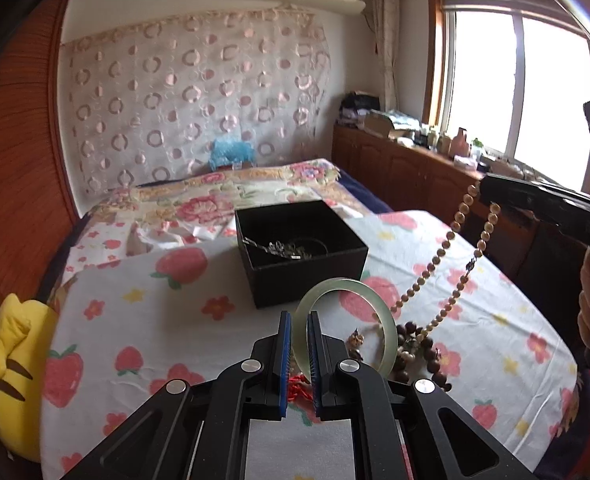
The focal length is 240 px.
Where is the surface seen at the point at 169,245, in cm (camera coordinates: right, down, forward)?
(-39.3, 1.2, 68.9)

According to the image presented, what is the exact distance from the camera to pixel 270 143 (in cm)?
202.7

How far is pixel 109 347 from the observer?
0.603 feet

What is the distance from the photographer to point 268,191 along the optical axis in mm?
1200

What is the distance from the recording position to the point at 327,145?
223.6cm

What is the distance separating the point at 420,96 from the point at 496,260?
1424 millimetres

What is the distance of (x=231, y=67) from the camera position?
1550 millimetres

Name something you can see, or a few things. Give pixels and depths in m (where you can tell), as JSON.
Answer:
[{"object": "bangle", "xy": [341, 305]}, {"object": "necklace", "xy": [436, 260]}, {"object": "beads", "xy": [426, 353], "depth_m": 0.190}, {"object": "bedsheet", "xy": [142, 305], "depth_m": 0.238}, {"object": "box", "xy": [300, 250], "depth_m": 0.308}]

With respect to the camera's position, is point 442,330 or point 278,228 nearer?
point 442,330

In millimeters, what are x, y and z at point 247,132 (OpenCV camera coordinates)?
(-412, -936, 1930)

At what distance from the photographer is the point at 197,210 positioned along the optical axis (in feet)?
3.38

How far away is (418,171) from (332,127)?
1.08m

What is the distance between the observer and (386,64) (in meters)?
1.61

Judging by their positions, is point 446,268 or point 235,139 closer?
point 446,268

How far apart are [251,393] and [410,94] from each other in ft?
7.59

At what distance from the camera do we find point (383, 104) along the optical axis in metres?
1.84

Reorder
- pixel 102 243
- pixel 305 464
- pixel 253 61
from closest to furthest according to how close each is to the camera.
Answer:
pixel 305 464, pixel 102 243, pixel 253 61

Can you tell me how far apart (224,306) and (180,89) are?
1954 millimetres
